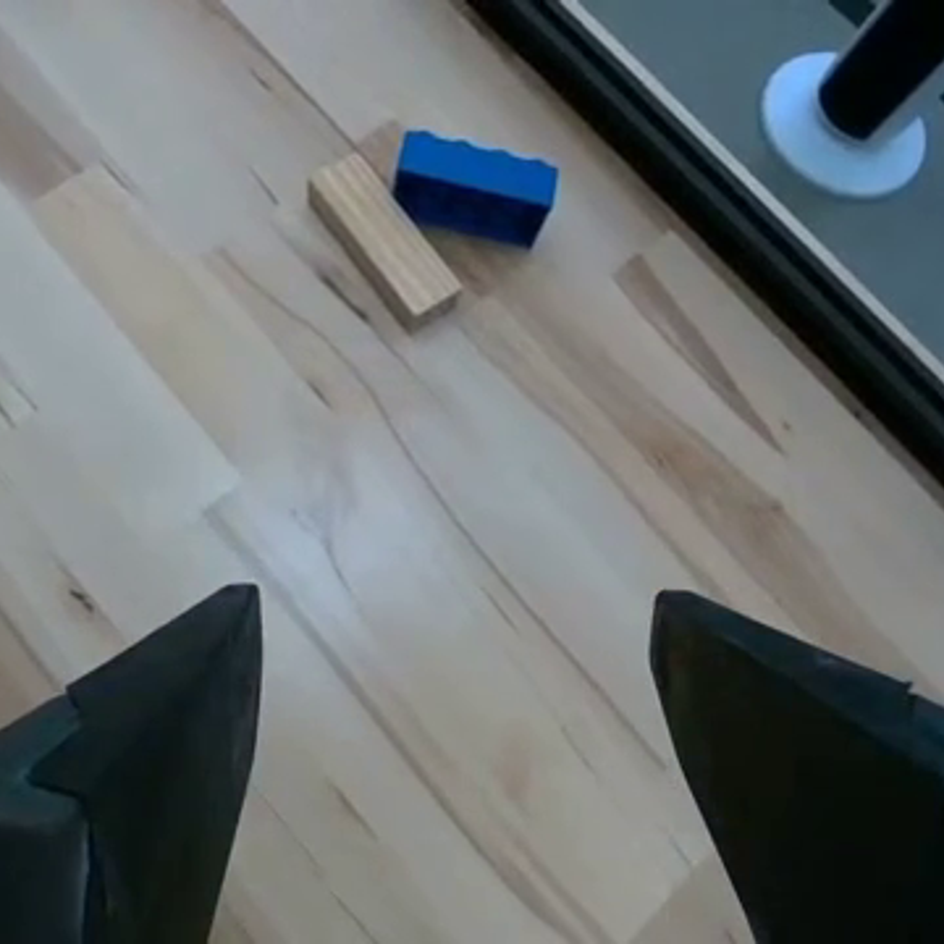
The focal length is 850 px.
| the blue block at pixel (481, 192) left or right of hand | right |
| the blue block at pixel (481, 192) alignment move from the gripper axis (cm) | 2.8 right, then 4.3 up |
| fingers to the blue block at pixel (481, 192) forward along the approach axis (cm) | 26.2 |
